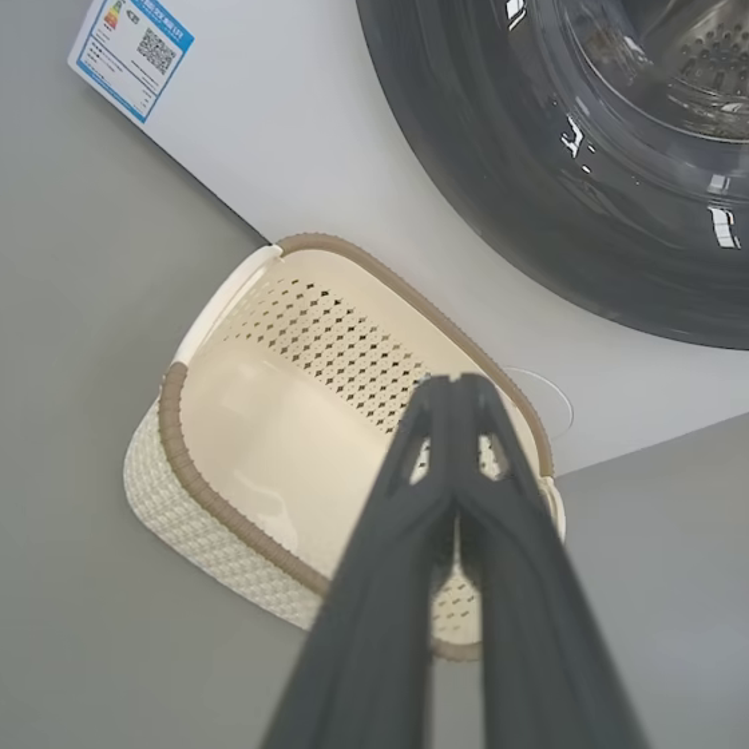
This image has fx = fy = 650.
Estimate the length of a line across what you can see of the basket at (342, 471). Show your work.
Real span ~ 23.2 cm
Endpoints: (243, 595), (457, 328)
Span in pixels = sqrt((457 - 243)**2 + (595 - 328)**2) = 342 px
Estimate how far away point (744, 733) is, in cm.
73.1
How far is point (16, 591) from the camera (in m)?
0.357
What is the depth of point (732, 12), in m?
0.386
